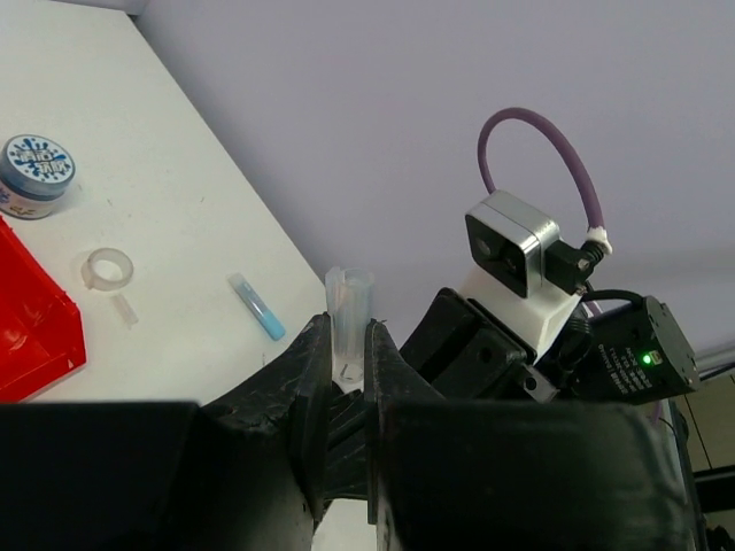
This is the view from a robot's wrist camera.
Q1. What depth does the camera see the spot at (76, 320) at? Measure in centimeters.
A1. It's 42 cm away.

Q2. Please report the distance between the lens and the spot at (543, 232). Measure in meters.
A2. It's 0.21 m away.

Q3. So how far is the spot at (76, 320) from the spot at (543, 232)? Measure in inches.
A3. I'd say 17 in.

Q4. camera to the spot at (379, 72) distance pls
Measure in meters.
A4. About 0.69 m.

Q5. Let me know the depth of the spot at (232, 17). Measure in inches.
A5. Around 30 in.

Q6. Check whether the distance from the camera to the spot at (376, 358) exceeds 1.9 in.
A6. yes

